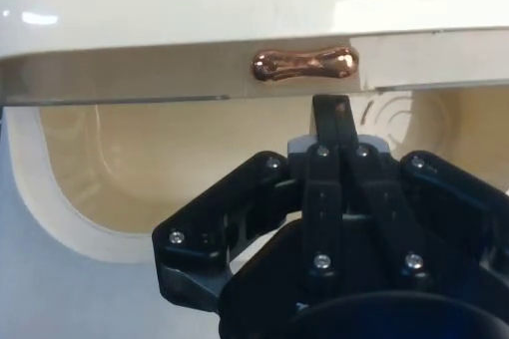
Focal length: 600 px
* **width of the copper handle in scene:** 0.010 m
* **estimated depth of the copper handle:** 0.254 m
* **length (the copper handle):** 0.045 m
